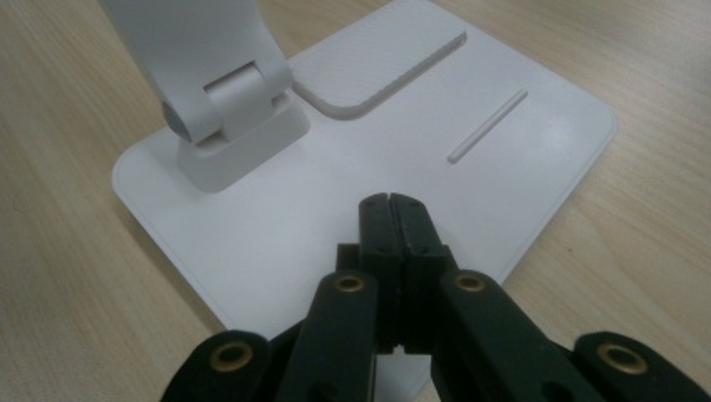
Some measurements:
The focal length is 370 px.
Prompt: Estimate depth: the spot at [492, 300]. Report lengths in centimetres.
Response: approximately 6.3 centimetres

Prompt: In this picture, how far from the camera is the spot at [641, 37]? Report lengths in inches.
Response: approximately 8.4 inches

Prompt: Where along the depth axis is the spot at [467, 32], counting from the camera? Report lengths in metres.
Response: approximately 0.174 metres

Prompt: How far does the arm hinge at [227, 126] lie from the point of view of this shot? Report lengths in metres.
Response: approximately 0.110 metres

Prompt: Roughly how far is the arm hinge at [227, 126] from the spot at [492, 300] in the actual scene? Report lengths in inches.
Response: approximately 3.4 inches

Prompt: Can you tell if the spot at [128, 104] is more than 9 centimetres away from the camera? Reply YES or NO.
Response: YES

